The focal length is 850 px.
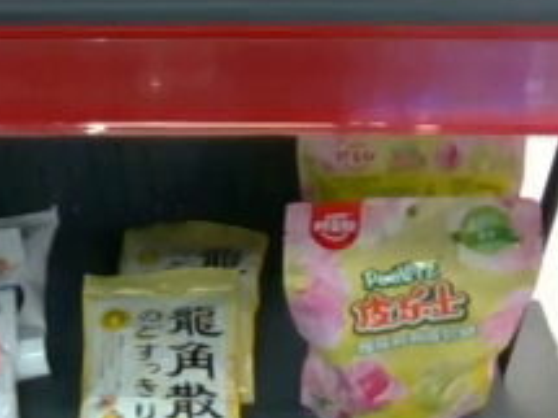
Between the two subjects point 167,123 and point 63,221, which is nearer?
point 167,123

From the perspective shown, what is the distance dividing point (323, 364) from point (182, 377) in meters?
0.122

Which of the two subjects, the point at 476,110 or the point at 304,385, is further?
the point at 304,385

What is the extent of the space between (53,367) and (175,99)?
0.453m

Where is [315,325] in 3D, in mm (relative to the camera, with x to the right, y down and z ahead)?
(25, 84, 601)

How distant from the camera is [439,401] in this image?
650 mm

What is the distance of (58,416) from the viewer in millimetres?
671

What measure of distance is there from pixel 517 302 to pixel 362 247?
0.119 meters

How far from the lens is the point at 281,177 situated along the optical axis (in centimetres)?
77.7

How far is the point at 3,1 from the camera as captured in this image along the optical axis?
31.4 cm

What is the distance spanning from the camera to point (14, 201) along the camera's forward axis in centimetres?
79.8

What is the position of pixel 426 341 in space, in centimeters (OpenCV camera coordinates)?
(10.5, 9.6, 60.9)

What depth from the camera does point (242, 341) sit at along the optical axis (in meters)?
0.715

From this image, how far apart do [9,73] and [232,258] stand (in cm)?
45.9

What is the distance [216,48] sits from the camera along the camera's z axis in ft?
1.017

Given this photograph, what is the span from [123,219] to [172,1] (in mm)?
515

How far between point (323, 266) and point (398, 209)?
0.209ft

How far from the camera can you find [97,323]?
0.704 meters

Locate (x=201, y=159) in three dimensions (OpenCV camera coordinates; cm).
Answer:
(-7.1, -4.2, 77.5)

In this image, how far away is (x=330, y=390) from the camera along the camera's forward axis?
2.129ft
